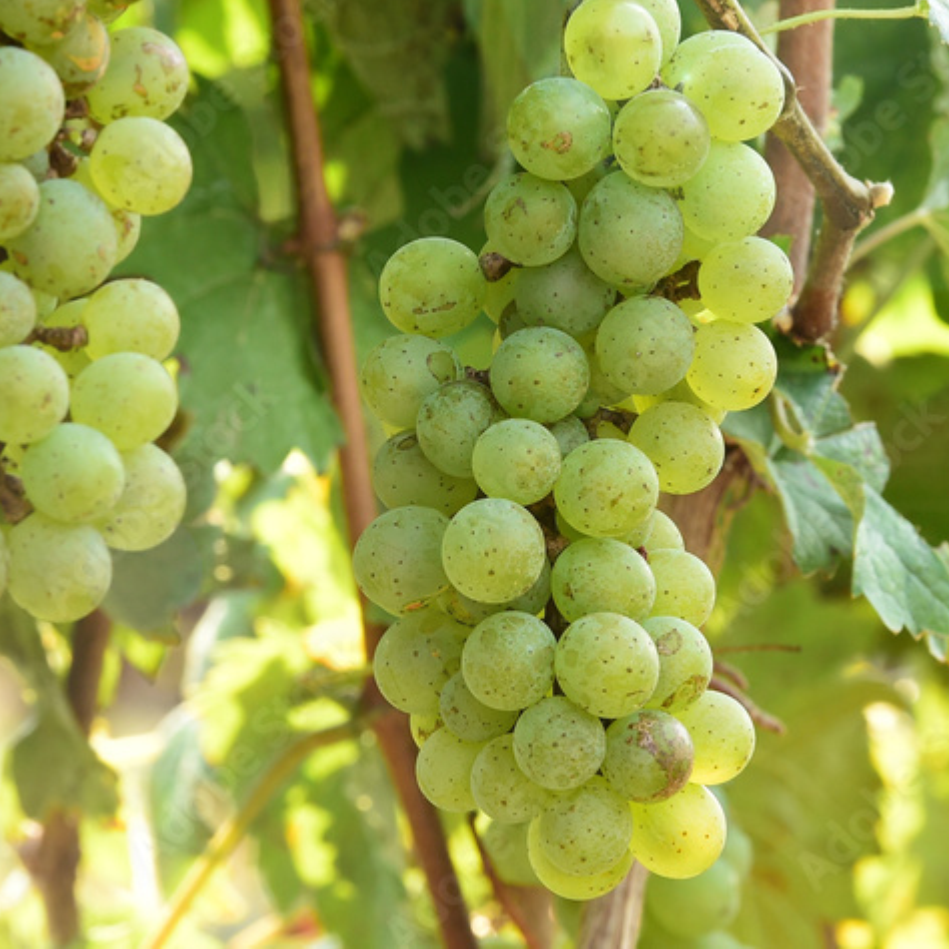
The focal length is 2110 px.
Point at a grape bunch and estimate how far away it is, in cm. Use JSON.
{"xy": [577, 451], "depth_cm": 33.0}
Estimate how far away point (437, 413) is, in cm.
33.6
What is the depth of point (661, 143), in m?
0.325
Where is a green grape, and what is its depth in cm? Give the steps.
Location: (727, 83)
Opposite edges: (675, 47), (775, 121)
Apparent size = sqrt((775 - 675)**2 + (121 - 47)**2) = 124 px
Physical size ~ 2.0 cm
Depth = focal length * physical size / apparent size = 2110 * 2.0 / 124 = 34.0 cm
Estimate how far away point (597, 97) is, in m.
0.336
